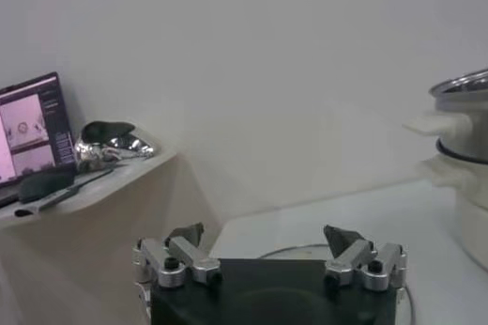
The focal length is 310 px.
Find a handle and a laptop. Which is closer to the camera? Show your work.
Handle: pixel (449, 124), depth ≈ 31.0 cm
Laptop: pixel (12, 136), depth ≈ 83.1 cm
Comparison: 31.0 < 83.1
Closer: handle
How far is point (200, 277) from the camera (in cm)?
15.7
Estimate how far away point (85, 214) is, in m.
0.861
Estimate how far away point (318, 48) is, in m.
0.670
